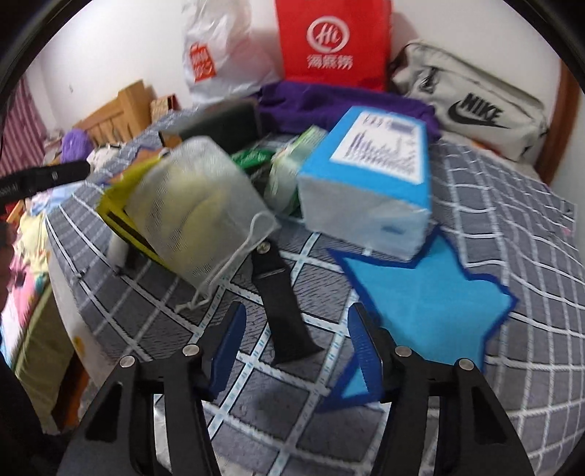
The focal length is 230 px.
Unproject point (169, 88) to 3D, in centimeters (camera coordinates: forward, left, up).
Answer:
(62.8, 51.4, 64.8)

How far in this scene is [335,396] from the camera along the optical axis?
10.4cm

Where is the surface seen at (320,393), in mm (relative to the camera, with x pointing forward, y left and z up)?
(106, -13, -80)

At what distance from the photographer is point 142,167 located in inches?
5.51

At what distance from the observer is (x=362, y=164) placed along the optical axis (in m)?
0.139

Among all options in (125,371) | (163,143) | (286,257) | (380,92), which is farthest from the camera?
(380,92)

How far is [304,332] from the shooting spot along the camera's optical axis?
0.428 feet

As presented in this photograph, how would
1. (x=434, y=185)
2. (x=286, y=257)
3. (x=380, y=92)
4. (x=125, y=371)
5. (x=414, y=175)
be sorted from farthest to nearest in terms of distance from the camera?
(x=380, y=92)
(x=434, y=185)
(x=286, y=257)
(x=414, y=175)
(x=125, y=371)

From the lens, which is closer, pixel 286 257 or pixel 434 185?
pixel 286 257

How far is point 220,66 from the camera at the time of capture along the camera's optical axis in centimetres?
34.7

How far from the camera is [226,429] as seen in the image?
9.3 cm

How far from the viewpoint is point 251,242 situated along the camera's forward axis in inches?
6.17

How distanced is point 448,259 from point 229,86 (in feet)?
1.742

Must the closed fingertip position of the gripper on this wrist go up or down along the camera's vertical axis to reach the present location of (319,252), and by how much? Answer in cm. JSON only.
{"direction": "up", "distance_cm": 3.4}

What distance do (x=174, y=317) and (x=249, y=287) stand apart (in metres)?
0.061

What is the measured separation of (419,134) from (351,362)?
200mm

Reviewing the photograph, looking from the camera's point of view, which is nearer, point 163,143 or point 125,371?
point 125,371

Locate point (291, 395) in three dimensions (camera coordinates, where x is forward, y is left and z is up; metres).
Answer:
(0.107, 0.003, -0.081)

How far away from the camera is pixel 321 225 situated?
0.169 m

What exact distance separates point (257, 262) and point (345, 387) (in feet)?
0.337

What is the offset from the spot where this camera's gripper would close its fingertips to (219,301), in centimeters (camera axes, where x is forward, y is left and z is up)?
(1.8, 5.5, 0.0)

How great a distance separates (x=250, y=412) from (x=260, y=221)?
0.416 feet

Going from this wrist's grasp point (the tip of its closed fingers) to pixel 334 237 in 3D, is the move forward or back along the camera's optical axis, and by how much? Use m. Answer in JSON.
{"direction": "forward", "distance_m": 0.045}

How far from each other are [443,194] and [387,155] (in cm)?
10.9

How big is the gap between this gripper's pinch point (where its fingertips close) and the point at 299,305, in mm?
12

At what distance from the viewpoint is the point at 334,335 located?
0.418ft
